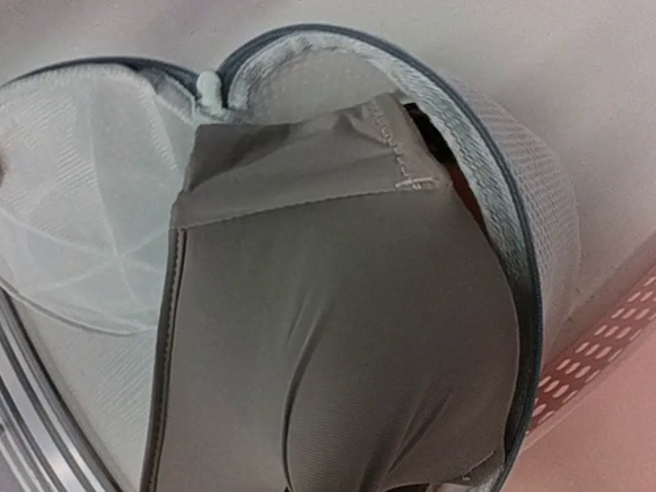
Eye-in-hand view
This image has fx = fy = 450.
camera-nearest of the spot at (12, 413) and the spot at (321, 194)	the spot at (321, 194)
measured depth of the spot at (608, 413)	23.4 centimeters
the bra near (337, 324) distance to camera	9.4 centimeters
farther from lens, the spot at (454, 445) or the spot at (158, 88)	the spot at (158, 88)
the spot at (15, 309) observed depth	31.1 centimeters
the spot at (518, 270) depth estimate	10.8 centimeters
